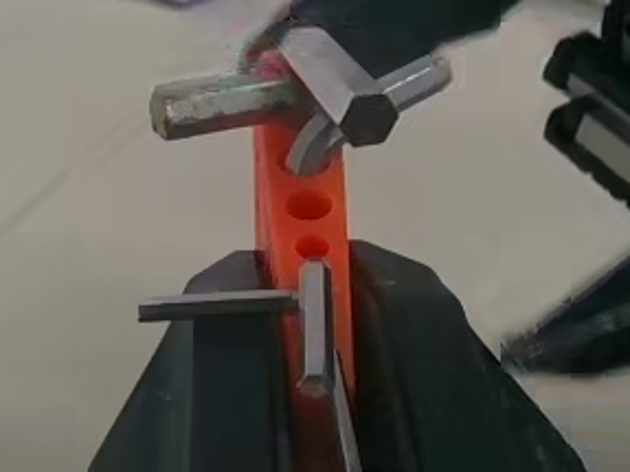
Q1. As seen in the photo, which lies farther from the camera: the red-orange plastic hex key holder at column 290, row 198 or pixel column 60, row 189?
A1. pixel column 60, row 189

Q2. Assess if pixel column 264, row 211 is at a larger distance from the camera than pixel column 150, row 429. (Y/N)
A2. Y

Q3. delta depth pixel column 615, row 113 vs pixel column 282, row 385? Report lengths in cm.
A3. 10.8

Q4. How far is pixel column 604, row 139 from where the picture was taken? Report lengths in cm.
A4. 18.4

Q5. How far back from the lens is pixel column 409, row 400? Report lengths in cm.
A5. 7.0

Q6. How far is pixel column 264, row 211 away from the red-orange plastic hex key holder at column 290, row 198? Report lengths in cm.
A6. 0.5

